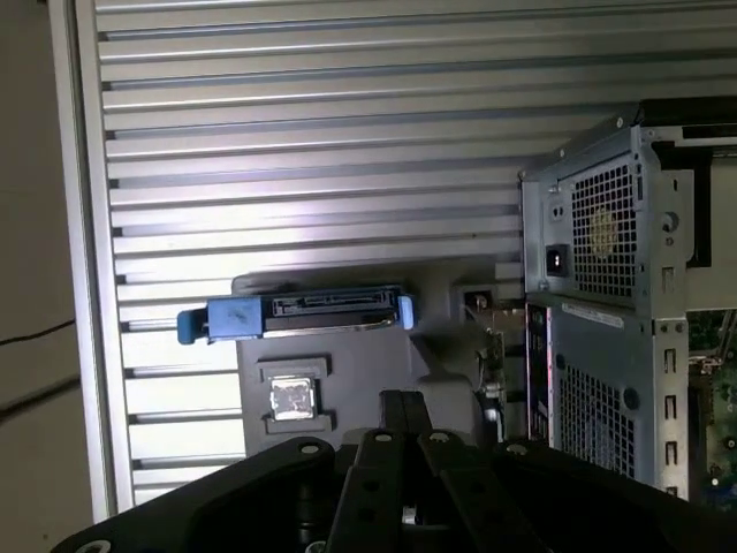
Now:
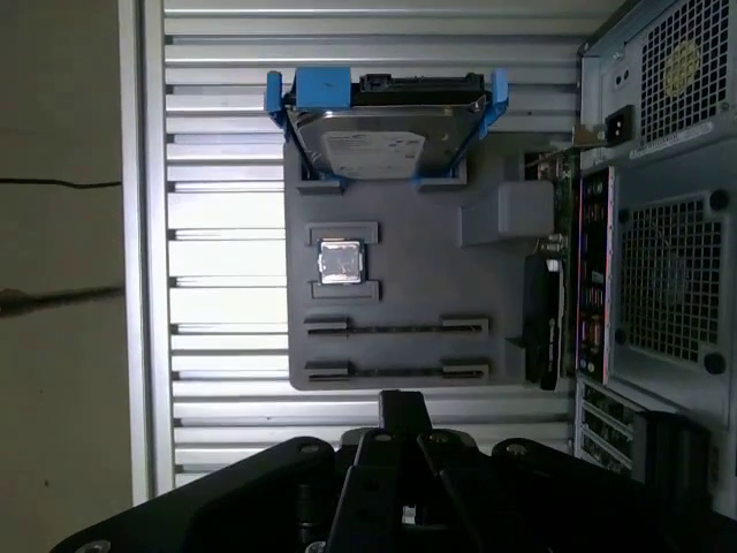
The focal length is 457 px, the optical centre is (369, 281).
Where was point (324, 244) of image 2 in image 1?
[275, 383]
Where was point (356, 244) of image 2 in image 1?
[306, 381]
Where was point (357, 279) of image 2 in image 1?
[309, 414]
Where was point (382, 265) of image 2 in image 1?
[335, 394]
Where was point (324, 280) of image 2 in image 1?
[277, 417]
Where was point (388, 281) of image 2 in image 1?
[341, 410]
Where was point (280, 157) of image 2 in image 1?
[229, 293]
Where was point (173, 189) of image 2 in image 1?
[127, 329]
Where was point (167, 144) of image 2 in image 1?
[118, 287]
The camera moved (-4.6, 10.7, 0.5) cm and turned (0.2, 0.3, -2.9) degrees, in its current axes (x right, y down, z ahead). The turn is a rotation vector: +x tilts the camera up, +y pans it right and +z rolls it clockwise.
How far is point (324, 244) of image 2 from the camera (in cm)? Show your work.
Match in image 1: (275, 383)
Lens distortion: small
Corrected for the turn = (275, 383) rotated by (-0.2, -0.3, 2.9) degrees = (267, 380)
Disparity in y = 380 - 244 = 136 px
Pixels from centre = 380 - 281 = 99 px
Depth = (focal length * move down - pixels from centre * move ahead) / disparity = (457 * 10.7 - 99 * 0.5) / 136 = (4889.9 - 49.5) / 136 = 4840.4 / 136 = 35.6 cm
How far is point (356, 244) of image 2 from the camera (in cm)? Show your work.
Match in image 1: (306, 381)
Lens distortion: small
Corrected for the turn = (306, 381) rotated by (-0.2, -0.3, 2.9) degrees = (298, 379)
Disparity in y = 379 - 244 = 135 px
Pixels from centre = 379 - 281 = 98 px
Depth = (focal length * move down - pixels from centre * move ahead) / disparity = (457 * 10.7 - 98 * 0.5) / 135 = (4889.9 - 49) / 135 = 4840.9 / 135 = 35.9 cm
